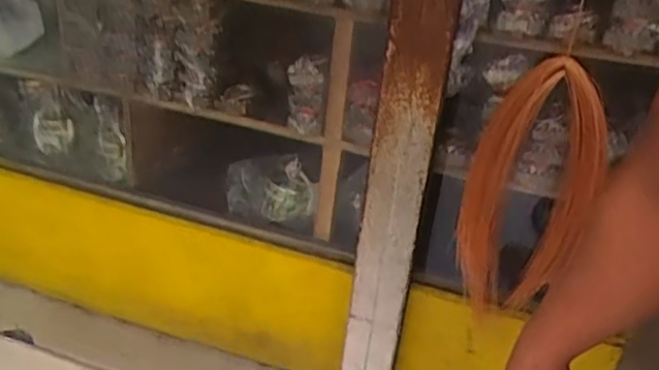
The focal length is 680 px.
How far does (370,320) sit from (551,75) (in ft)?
1.757

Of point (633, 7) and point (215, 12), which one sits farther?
point (215, 12)

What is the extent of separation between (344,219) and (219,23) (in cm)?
44.4

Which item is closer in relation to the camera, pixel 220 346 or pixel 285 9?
pixel 285 9

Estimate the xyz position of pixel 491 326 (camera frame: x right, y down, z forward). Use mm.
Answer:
(301, 263, 1275)

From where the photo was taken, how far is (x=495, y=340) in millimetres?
1290

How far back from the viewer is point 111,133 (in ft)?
4.871

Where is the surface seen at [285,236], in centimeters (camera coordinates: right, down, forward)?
(-8.7, 10.2, 136.1)

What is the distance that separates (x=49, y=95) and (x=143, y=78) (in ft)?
1.430

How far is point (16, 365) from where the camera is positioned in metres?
1.621

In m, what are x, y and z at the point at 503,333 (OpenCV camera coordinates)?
(0.326, 0.278, 1.281)

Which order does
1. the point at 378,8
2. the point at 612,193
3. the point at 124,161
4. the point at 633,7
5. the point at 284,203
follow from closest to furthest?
the point at 612,193 → the point at 633,7 → the point at 378,8 → the point at 284,203 → the point at 124,161

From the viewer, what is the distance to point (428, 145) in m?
1.016

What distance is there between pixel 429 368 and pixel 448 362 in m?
0.039

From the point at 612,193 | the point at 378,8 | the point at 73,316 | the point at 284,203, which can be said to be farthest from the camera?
the point at 73,316

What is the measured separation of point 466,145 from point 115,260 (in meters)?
0.894

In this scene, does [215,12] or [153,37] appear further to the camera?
[153,37]

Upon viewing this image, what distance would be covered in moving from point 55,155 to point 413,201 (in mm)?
920

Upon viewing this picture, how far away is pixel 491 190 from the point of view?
1.093m

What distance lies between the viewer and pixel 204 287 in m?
1.445

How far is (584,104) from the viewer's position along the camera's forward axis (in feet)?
3.320

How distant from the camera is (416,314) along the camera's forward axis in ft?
4.110

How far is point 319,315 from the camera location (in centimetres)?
143.2
